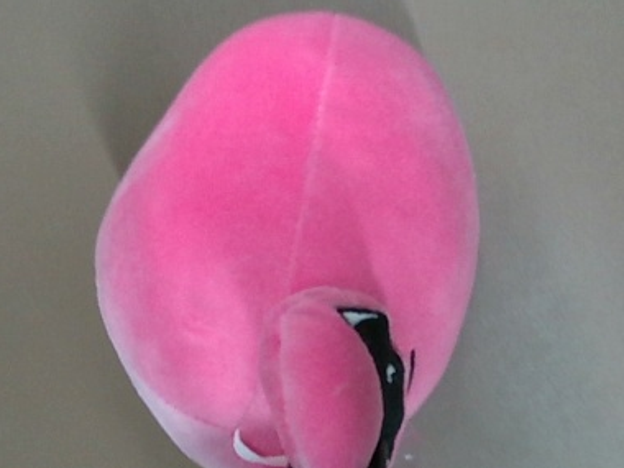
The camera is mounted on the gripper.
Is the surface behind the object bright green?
No, it's greyish-brown
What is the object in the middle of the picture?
A soft stuffed toy
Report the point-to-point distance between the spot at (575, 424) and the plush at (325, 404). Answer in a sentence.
The distance is about 239 millimetres.
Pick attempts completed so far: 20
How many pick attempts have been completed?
20 attempts
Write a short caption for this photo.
Pink plush on a plain surface
